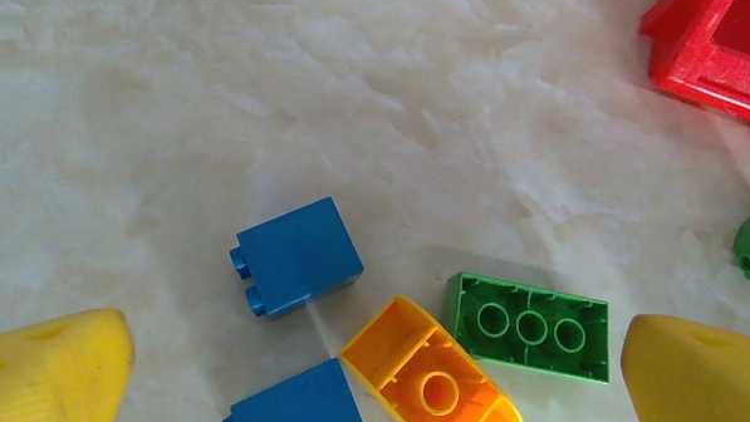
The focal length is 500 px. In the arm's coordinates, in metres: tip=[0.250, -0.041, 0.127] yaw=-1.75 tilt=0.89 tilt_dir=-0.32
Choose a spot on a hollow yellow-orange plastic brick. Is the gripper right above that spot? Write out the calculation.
Hollow yellow-orange plastic brick: pixel (405, 357)
Going straight down, the gripper lands at: (331, 356)
Error right in the image ≈ 0.023 m
Error up in the image ≈ -0.001 m
Image right, in the arm's axes = (cos(yaw), sin(yaw)) = (cos(-1.75), sin(-1.75)) = (-0.178, -0.984)
Image up, in the arm's axes = (-sin(yaw), cos(yaw)) = (0.984, -0.178)
Move = error right × image right + error up × image up = 0.023 × (-0.178, -0.984) + (-0.001) × (0.984, -0.178) = (-0.005, -0.022) m
New position = tip + move = (0.250, -0.041) + (-0.005, -0.022) = (0.245, -0.063) m
Length of the move = √((-0.005)² + (-0.022)²) = 0.023 m
Lined up (within 0.02 m)? 0.023 ≥ 0.02, so no
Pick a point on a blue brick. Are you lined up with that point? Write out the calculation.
Blue brick: pixel (299, 256)
Going straight down, the gripper lands at: (331, 356)
Error right in the image ≈ -0.014 m
Error up in the image ≈ 0.034 m
Image right, in the arm's axes = (cos(yaw), sin(yaw)) = (cos(-1.75), sin(-1.75)) = (-0.178, -0.984)
Image up, in the arm's axes = (-sin(yaw), cos(yaw)) = (0.984, -0.178)
Move = error right × image right + error up × image up = -0.014 × (-0.178, -0.984) + 0.034 × (0.984, -0.178) = (0.036, 0.008) m
New position = tip + move = (0.250, -0.041) + (0.036, 0.008) = (0.286, -0.033) m
Length of the move = √(0.036² + 0.008²) = 0.037 m
Lined up (within 0.02 m)? 0.037 ≥ 0.02, so no
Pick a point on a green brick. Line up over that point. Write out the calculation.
Green brick: pixel (509, 323)
Going straight down, the gripper lands at: (331, 356)
Error right in the image ≈ 0.072 m
Error up in the image ≈ 0.014 m
Image right, in the arm's axes = (cos(yaw), sin(yaw)) = (cos(-1.75), sin(-1.75)) = (-0.178, -0.984)
Image up, in the arm's axes = (-sin(yaw), cos(yaw)) = (0.984, -0.178)
Move = error right × image right + error up × image up = 0.072 × (-0.178, -0.984) + 0.014 × (0.984, -0.178) = (0.001, -0.073) m
New position = tip + move = (0.250, -0.041) + (0.001, -0.073) = (0.251, -0.114) m
Length of the move = √(0.001² + (-0.073)²) = 0.073 m
Lined up before the move (within 0.02 m)? 0.073 ≥ 0.02, so no
